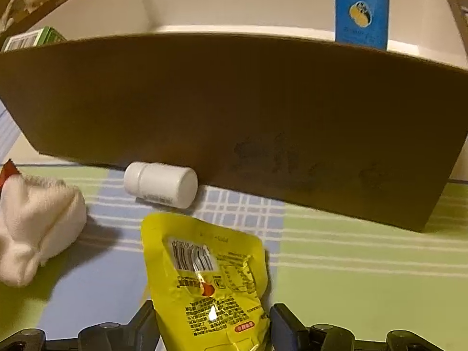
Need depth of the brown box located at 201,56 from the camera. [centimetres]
16 centimetres
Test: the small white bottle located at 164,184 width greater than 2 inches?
No
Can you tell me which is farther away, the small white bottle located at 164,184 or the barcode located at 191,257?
The small white bottle
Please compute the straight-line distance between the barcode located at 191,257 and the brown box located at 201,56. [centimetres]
9 centimetres
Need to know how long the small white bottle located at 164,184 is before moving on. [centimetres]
5 centimetres
